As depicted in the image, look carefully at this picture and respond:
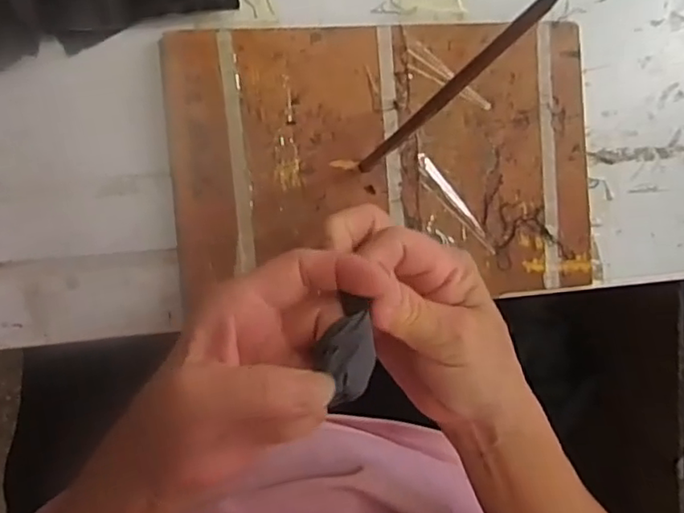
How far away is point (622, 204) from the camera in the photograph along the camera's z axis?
446mm

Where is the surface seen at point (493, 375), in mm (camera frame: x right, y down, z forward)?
(70, 55, 284)

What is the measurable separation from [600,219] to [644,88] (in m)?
0.10

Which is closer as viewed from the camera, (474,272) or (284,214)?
(474,272)

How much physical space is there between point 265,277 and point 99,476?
0.12 m

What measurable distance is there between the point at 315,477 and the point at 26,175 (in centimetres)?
25.3

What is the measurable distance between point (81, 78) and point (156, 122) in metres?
0.05

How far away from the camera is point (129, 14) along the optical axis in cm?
37.1

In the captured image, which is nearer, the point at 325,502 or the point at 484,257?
the point at 325,502

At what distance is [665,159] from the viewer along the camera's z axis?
45.3 centimetres

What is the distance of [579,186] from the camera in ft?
1.40

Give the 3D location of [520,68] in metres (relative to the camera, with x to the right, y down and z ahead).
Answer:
(0.118, -0.124, 0.417)

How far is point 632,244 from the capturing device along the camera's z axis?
44.7 cm

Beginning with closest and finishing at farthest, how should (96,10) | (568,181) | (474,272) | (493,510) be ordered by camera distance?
1. (474,272)
2. (493,510)
3. (96,10)
4. (568,181)

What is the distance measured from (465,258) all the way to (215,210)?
167 millimetres

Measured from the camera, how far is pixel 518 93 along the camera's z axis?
417 mm

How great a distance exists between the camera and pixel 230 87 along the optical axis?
37.8cm

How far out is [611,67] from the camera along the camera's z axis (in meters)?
0.44

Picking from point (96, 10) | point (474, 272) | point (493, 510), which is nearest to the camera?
point (474, 272)

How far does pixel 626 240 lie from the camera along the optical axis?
446 millimetres

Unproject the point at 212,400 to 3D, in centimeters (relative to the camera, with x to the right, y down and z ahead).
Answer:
(-4.7, 5.2, 21.7)

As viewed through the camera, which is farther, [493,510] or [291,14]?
[291,14]

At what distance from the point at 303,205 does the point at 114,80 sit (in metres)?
0.14
